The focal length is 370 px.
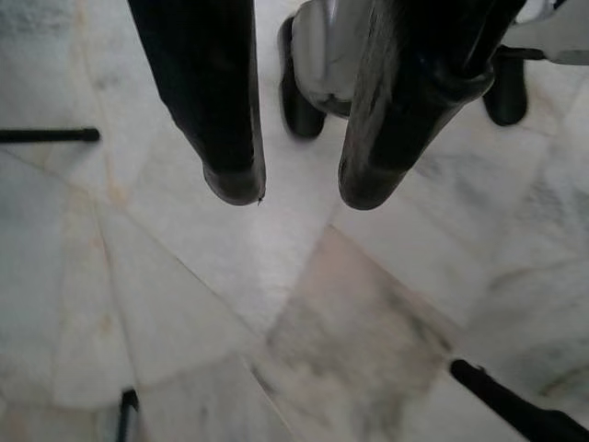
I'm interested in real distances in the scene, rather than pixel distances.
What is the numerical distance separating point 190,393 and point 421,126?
0.671m

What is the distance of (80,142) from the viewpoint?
618 mm

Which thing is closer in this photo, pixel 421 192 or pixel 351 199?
pixel 351 199

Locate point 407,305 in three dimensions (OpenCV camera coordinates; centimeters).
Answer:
(19.5, 15.8, 65.0)

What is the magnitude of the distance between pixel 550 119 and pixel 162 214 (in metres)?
0.702

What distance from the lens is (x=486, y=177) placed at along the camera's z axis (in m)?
0.663

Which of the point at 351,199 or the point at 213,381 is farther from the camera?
the point at 213,381

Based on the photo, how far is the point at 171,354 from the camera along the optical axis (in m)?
0.620

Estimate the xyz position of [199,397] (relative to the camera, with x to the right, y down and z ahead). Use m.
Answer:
(-0.162, 0.307, 0.622)

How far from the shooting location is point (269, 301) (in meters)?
0.632

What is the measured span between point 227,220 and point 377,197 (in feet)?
1.800

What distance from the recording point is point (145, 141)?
62.3 centimetres

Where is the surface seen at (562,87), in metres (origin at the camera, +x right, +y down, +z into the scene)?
(0.477, -0.226, 0.665)

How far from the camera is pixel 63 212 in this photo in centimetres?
61.7

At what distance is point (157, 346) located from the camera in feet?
2.033

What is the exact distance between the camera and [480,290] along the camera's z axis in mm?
663

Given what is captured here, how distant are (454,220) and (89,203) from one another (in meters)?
0.626

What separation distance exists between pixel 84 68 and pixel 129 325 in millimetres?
433

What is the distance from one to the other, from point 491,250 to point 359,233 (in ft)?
0.801

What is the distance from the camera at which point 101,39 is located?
618mm
